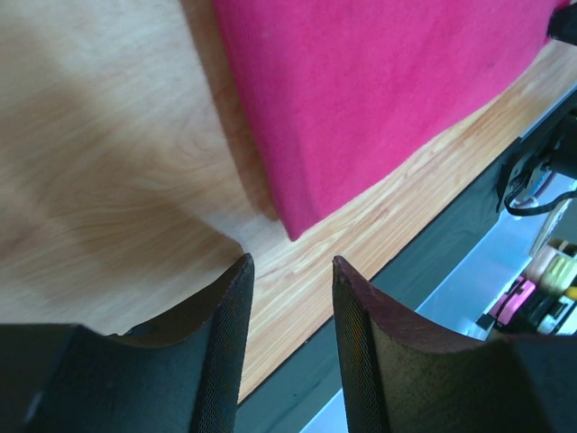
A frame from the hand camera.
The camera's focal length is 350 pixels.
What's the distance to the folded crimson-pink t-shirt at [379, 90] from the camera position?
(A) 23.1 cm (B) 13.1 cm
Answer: B
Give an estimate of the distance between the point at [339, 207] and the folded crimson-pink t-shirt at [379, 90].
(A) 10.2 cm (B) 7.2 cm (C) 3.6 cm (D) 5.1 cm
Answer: D
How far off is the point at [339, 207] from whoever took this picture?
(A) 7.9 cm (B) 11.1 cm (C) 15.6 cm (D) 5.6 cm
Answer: C
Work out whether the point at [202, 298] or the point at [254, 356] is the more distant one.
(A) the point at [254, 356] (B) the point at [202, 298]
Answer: A
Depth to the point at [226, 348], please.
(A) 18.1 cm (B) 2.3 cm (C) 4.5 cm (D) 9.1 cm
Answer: D
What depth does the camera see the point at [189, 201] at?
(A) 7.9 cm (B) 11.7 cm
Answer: B
